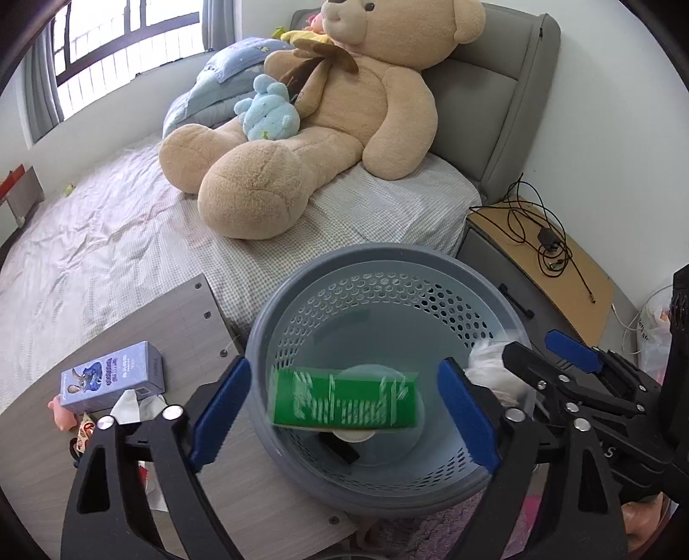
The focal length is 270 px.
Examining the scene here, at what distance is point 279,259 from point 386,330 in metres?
0.220

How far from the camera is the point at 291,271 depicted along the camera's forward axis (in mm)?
443

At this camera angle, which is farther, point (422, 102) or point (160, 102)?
point (160, 102)

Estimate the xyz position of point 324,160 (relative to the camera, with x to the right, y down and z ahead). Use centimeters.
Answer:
(-4.6, -29.3, 55.6)

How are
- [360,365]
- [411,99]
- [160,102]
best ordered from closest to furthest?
[360,365] → [411,99] → [160,102]

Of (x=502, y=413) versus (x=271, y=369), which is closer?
(x=502, y=413)

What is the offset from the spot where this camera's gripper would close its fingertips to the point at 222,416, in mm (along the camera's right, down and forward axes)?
(-44, 12, -50)

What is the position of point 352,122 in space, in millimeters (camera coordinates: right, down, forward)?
(21, -455, 623)

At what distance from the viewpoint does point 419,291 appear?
31.7 cm

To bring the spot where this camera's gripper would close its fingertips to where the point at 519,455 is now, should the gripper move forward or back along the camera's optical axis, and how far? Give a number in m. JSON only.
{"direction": "back", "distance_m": 0.080}

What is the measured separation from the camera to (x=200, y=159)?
1.624 feet

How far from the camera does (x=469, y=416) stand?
8.0 centimetres

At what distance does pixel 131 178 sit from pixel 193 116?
1.076ft

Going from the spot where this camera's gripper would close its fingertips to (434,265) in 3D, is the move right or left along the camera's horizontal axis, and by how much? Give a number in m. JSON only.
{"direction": "right", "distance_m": 0.101}

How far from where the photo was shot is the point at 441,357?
345mm

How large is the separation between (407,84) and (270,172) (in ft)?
1.632

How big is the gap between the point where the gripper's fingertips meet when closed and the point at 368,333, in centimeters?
26.5

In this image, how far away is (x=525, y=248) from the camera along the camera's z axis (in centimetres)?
57.6

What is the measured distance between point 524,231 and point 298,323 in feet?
2.270

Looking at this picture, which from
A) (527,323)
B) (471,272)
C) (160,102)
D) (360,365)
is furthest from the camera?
(160,102)

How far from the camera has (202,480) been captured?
0.154 metres

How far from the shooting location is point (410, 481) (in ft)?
0.659

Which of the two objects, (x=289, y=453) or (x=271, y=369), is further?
(x=271, y=369)

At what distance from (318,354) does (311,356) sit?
0.023 m

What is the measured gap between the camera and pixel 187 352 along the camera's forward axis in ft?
0.743

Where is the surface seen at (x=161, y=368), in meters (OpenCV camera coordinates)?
(-0.182, 0.079, 0.207)

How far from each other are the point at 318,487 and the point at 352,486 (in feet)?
0.119
